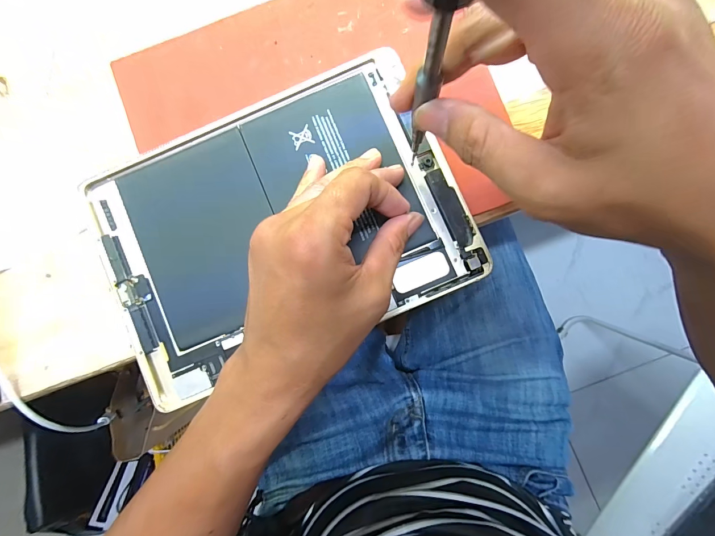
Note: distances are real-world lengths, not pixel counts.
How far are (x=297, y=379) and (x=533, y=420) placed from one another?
0.320 m

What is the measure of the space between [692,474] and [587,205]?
63.1cm

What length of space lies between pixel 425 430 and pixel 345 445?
0.088 meters

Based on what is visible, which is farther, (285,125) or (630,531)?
(630,531)

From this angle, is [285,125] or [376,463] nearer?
[285,125]

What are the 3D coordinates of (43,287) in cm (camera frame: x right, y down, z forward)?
(-24.2, 1.5, 25.4)

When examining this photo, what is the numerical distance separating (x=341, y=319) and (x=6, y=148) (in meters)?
0.303

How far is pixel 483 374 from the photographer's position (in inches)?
14.53

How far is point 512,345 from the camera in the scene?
37.4cm

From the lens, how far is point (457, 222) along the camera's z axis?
0.695 ft

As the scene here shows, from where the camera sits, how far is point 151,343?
220 mm

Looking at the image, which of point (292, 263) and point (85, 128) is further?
point (85, 128)

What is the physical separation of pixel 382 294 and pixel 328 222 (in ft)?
0.164

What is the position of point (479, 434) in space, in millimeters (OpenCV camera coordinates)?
(134, 182, 356)

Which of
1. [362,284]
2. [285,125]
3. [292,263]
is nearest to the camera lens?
[292,263]

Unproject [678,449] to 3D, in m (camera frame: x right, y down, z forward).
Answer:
(0.474, 0.269, 0.482)

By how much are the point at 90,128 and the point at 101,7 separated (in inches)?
4.92

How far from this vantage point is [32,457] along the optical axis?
0.660 m

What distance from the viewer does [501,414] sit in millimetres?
348

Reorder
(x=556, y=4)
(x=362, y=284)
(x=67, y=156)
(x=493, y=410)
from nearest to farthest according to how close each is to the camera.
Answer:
(x=556, y=4) → (x=362, y=284) → (x=67, y=156) → (x=493, y=410)

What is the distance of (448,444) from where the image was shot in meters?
0.344

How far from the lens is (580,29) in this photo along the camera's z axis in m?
0.085

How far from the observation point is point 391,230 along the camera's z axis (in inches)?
7.23
